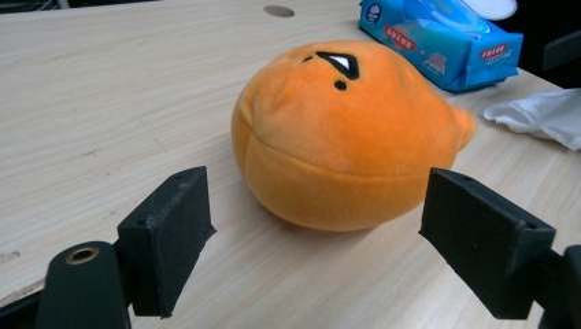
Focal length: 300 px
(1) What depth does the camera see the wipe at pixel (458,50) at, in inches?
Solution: around 13.4 in
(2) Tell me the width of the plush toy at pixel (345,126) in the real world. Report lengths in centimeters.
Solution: around 10.9 cm
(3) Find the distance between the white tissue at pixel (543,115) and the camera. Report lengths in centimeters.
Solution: around 31.4 cm
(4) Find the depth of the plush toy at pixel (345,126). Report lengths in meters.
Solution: around 0.131 m
